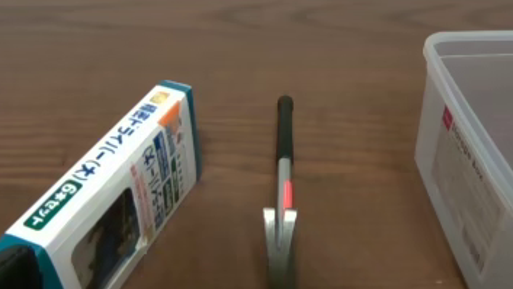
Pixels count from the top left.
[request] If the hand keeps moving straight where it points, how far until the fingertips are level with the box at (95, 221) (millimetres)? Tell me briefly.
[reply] Around 100 millimetres forward.
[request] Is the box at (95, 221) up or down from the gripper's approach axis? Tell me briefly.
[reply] Shift down.
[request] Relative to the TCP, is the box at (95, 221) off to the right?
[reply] no
